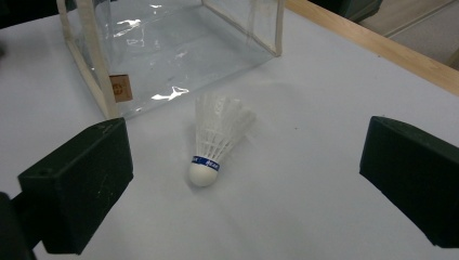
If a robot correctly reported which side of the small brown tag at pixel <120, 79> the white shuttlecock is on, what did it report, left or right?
right
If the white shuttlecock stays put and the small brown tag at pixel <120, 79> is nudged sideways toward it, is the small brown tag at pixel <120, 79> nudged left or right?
right
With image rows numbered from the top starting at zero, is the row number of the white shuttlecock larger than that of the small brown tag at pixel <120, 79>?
yes
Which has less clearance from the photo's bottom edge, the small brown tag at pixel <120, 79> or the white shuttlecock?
the white shuttlecock
